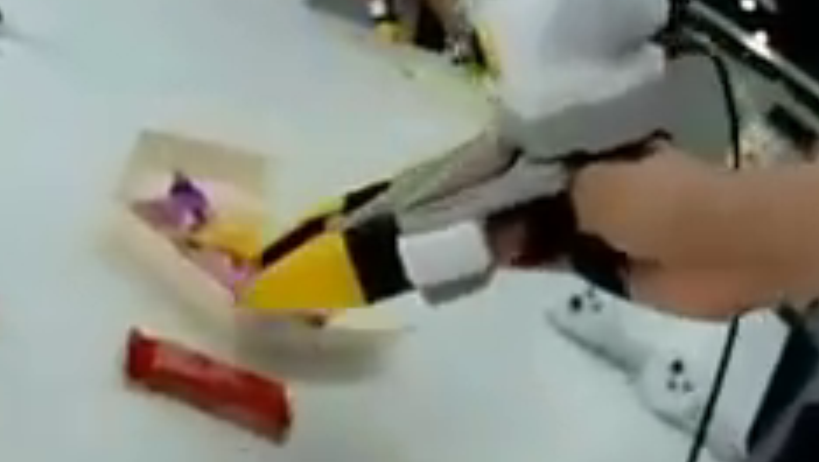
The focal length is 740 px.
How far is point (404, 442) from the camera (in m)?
0.402
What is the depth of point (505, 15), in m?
0.272
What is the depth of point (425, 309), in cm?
56.0
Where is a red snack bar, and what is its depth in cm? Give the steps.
Pixel: (239, 397)
Opposite edges: (126, 349), (291, 417)
Size in pixels = sqrt((291 - 126)**2 + (417 - 349)**2) = 178 px
Physical size ~ 8.5 cm
Distance = focal length * physical size / size in pixels = 740 * 8.5 / 178 = 35.3 cm
